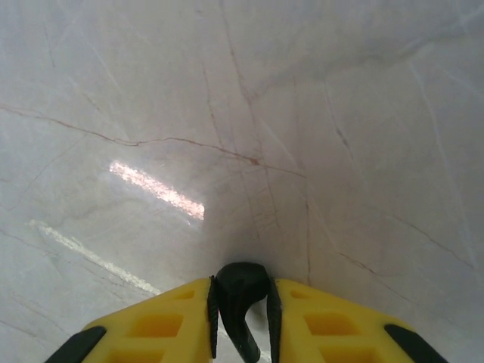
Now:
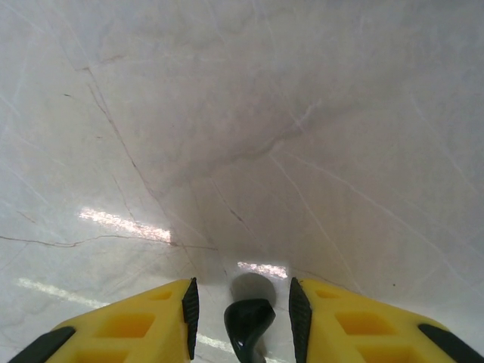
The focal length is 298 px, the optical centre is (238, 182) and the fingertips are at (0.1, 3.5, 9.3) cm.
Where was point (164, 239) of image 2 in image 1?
[244, 153]
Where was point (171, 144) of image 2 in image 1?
[286, 31]
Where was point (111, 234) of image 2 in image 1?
[182, 137]
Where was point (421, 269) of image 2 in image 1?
out of view
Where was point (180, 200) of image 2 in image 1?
[277, 106]
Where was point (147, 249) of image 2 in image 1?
[220, 163]
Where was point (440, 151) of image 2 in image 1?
out of view
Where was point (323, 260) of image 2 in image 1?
[436, 214]
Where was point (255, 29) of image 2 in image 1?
out of view
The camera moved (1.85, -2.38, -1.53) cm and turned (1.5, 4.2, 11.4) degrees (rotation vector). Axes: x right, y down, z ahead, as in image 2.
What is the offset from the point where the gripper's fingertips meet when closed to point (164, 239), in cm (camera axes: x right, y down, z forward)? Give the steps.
Same point in image 1: (244, 153)
Lens distortion: small
Corrected for the turn = (244, 153) rotated by (-1.5, -4.2, -11.4) degrees = (217, 162)
Parallax in y = 162 − 239 = -77 px
Pixels from centre = 162 − 182 = -20 px
Depth = (focal length × move down − pixels from centre × move ahead) / parallax = (298 × (-2.38) − (-20) × (-1.53)) / (-77) = (-709.24 − 30.6) / (-77) = -739.84 / (-77) = 9.6 cm
Right of the camera = (x − centre x) × depth / focal length = (164 − 238) × 9.6 / 298 = -2.4 cm
Down from the camera = (y − centre y) × depth / focal length = (239 − 182) × 9.6 / 298 = 1.8 cm
From the fingertips = (right, down, depth) − fingertips = (-2.4, 1.8, 9.6) − (0.1, 3.5, 9.3) = (-2.5, -1.7, 0.3) cm
Between the fingers? maybe
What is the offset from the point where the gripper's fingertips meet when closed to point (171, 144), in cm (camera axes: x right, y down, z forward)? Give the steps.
Same point in image 1: (286, 31)
Lens distortion: small
Corrected for the turn = (286, 31) rotated by (-1.5, -4.2, -11.4) degrees = (234, 37)
Parallax in y = 37 − 144 = -107 px
Pixels from centre = 37 − 182 = -145 px
Depth = (focal length × move down − pixels from centre × move ahead) / parallax = (298 × (-2.38) − (-145) × (-1.53)) / (-107) = (-709.24 − 221.85) / (-107) = -931.09 / (-107) = 8.7 cm
Right of the camera = (x − centre x) × depth / focal length = (171 − 238) × 8.7 / 298 = -2.0 cm
Down from the camera = (y − centre y) × depth / focal length = (144 − 182) × 8.7 / 298 = -1.1 cm
From the fingertips = (right, down, depth) − fingertips = (-2.0, -1.1, 8.7) − (0.1, 3.5, 9.3) = (-2.1, -4.6, -0.6) cm
Between the fingers? no
